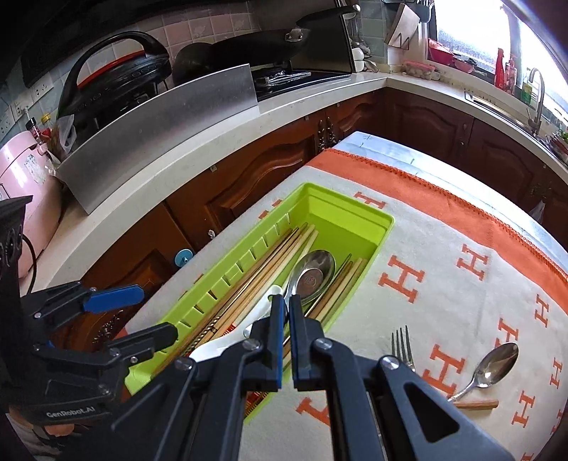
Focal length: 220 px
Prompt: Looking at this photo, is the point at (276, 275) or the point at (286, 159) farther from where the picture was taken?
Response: The point at (286, 159), I'd say.

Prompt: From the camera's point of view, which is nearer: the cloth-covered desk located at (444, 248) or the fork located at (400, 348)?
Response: Closer: the fork

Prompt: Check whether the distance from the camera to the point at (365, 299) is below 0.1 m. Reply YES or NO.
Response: NO

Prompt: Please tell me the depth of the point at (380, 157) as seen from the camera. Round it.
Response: I'd say 0.36 m.

